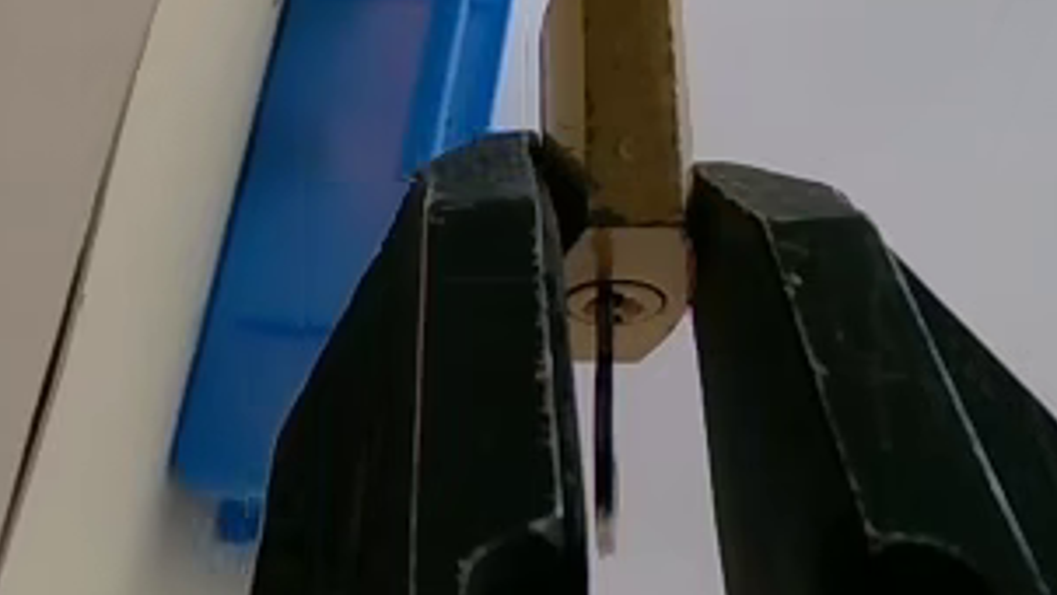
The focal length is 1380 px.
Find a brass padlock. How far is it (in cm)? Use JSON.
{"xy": [617, 117], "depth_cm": 10.1}
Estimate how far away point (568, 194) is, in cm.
9.8
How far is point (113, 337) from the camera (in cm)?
31.8
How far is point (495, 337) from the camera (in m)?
0.073
